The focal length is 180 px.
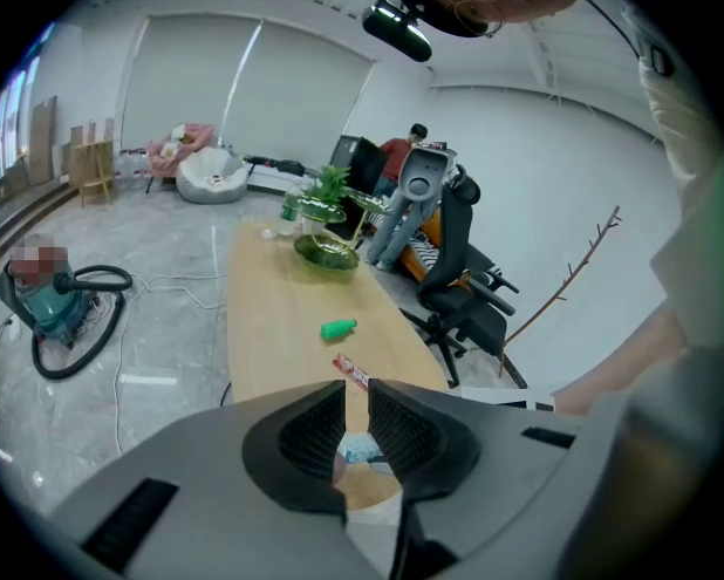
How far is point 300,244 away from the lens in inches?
24.18

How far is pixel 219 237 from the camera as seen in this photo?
1198 millimetres

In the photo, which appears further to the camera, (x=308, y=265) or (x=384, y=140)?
(x=384, y=140)

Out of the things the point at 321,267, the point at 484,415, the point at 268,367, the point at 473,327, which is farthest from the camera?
the point at 473,327

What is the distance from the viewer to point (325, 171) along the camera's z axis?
2.105ft

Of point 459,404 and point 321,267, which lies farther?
point 321,267

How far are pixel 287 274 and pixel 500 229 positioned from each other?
2.083 meters

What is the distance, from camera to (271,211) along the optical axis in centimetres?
194.7

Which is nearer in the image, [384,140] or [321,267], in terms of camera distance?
[321,267]

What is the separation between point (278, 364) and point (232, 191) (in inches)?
90.12

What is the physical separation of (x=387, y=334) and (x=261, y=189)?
2.973 metres

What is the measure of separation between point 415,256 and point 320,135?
2478 millimetres

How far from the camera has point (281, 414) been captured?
2.42 inches

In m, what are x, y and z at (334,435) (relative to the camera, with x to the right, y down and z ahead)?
(-0.017, 0.091, 0.092)

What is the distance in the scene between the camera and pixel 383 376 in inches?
14.88

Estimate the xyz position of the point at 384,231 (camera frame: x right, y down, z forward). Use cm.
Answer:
(22.6, -57.7, 168.3)

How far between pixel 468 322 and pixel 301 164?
3.151m

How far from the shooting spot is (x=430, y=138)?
2.134 metres

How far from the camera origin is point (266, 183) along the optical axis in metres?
2.277

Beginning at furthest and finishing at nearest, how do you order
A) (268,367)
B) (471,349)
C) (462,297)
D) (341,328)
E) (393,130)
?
(393,130), (471,349), (462,297), (341,328), (268,367)

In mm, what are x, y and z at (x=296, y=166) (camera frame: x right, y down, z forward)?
(-995, -1913, 2317)

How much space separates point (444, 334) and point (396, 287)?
732 mm

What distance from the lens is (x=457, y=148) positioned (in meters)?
1.832
